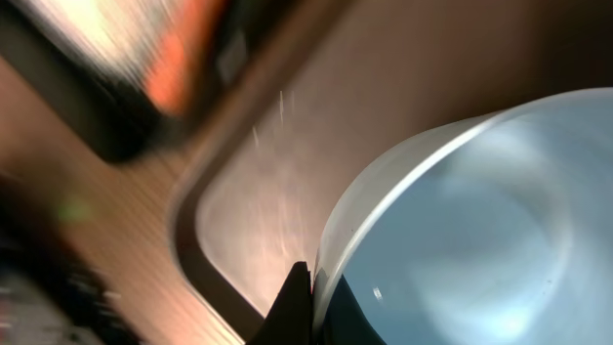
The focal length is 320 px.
Question: For my depth test, please say which of the bowl at pixel 465,232 and pixel 185,134 is the farther object.
Answer: Pixel 185,134.

Question: What depth does the camera see pixel 130,113 at (mm)?
Answer: 226 mm.

Question: Estimate depth: pixel 192,76. (in mm)
Answer: 191 mm.

Question: Range to pixel 364,172 (mm)?
Answer: 182 mm.

Question: Could you estimate how far pixel 100,293 is from the camera (mm)?
Answer: 245 mm.

Question: Distance of pixel 140,118 from camera < 100 mm? True or false?
Answer: False.

Question: what depth is pixel 162,219 at
(in mm)
Answer: 226 mm.

Question: Estimate the true distance between pixel 162,219 and the bowl at pixel 465,232. (in mm)
Answer: 194 mm.

